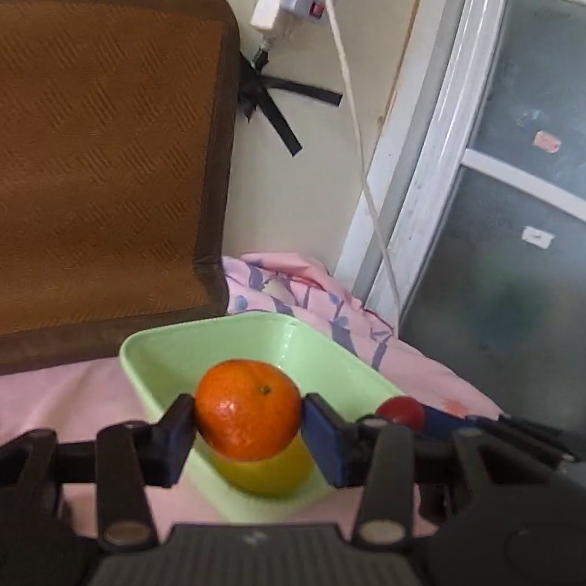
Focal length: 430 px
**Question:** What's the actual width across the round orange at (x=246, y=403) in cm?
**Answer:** 3.6 cm.

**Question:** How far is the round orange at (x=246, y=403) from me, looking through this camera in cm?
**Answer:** 13.8 cm.

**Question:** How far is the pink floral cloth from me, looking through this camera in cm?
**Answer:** 30.5 cm.

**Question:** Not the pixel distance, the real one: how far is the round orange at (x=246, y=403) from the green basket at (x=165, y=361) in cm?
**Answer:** 19.1 cm.

